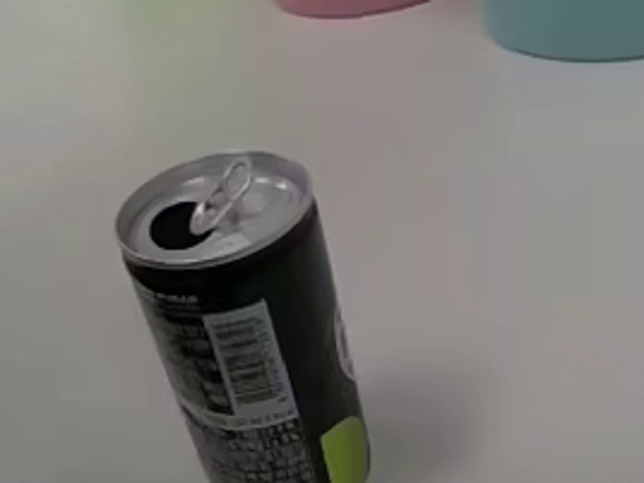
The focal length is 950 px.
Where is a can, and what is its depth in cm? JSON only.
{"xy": [236, 282], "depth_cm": 22.6}
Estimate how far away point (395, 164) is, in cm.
44.8
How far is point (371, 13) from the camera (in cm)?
60.4
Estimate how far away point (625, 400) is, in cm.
30.3
